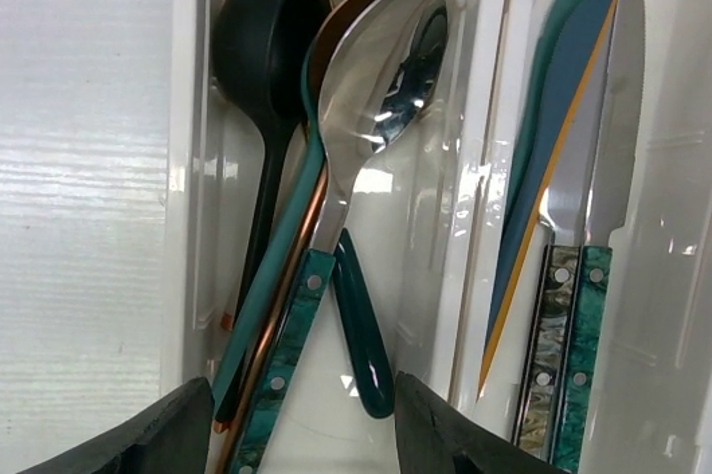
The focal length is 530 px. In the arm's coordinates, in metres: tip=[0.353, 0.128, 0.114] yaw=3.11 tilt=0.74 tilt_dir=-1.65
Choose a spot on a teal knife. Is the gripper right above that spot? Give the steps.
Teal knife: pixel (624, 86)
Spot straight below the gripper: (301, 341)
Offset right in the image ~ 0.138 m
Offset up in the image ~ 0.104 m
Image right, in the arm's axes = (cos(yaw), sin(yaw)) = (cos(3.11), sin(3.11)) = (-1.000, 0.032)
Image up, in the arm's axes = (-sin(yaw), cos(yaw)) = (-0.032, -1.000)
Move = offset right * image right + offset up * image up = 0.138 * (-1.000, 0.032) + 0.104 * (-0.032, -1.000) = (-0.141, -0.100) m
Goal = tip + move = (0.353, 0.128) + (-0.141, -0.100) = (0.212, 0.028) m
Length of the move = sqrt((-0.141)**2 + (-0.100)**2) = 0.173 m
Lined up (within 0.02 m)? 0.173 >= 0.02, so no
